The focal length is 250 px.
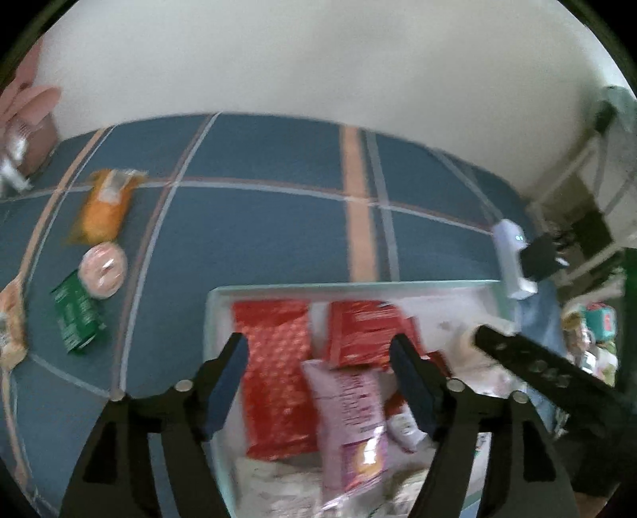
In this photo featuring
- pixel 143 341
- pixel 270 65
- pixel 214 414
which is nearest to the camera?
pixel 214 414

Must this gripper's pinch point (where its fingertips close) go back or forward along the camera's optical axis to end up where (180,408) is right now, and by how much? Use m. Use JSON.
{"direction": "back", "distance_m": 0.072}

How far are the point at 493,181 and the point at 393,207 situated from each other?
344 mm

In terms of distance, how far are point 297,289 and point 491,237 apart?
325 mm

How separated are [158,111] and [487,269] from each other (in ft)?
1.83

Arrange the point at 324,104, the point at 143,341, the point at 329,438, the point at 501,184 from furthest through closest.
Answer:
1. the point at 501,184
2. the point at 324,104
3. the point at 143,341
4. the point at 329,438

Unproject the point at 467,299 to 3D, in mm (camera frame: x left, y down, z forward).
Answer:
(-178, 33, 250)

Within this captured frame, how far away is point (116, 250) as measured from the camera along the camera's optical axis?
0.17m

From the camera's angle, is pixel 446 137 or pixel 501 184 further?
pixel 501 184

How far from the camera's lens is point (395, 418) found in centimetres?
15.7

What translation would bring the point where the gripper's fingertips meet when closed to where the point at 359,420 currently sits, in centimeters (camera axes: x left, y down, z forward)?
(-2.9, 6.5, 1.1)

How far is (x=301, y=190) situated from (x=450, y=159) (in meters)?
0.33

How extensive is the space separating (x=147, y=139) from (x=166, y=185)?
0.12 m

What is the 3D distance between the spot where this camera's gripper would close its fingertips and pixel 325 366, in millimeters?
52

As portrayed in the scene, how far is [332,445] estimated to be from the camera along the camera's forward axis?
0.440 ft

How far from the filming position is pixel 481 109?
0.932 ft

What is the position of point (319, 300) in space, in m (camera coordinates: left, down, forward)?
(-0.003, 0.024, 0.208)

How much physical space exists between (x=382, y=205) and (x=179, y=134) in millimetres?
294

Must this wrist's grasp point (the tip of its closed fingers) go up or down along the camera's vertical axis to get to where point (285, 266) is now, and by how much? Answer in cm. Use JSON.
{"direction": "up", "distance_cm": 3.9}

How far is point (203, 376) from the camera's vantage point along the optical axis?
7.4 centimetres

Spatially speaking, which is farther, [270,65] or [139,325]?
[270,65]

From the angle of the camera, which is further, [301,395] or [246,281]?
[246,281]

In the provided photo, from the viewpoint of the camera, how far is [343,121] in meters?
0.34

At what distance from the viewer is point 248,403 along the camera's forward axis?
160 millimetres

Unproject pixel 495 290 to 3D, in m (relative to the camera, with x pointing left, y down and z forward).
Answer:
(-0.241, 0.026, 0.267)

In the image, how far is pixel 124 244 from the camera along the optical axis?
0.621ft

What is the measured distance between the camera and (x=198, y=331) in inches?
7.05
